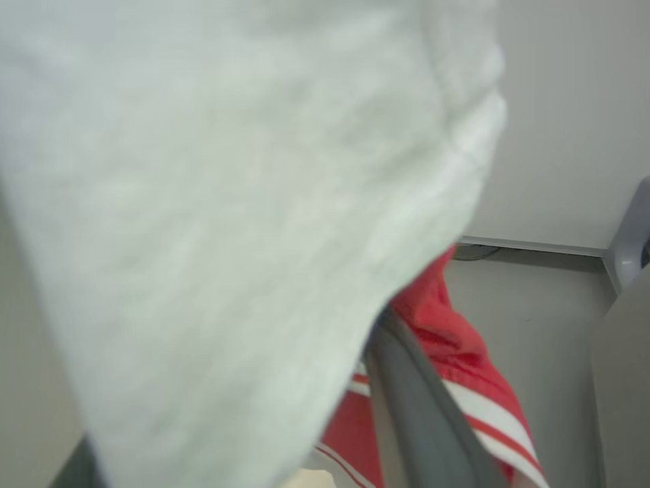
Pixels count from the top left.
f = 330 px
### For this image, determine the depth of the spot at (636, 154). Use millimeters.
Its depth is about 525 millimeters.

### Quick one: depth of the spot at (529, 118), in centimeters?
53.6 centimeters from the camera.

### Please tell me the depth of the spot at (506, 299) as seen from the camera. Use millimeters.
It's roughly 680 millimeters from the lens.

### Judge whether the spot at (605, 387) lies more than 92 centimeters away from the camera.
no

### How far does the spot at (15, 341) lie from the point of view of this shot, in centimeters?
Around 71.7 centimeters.

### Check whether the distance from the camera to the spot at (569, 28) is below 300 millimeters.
no

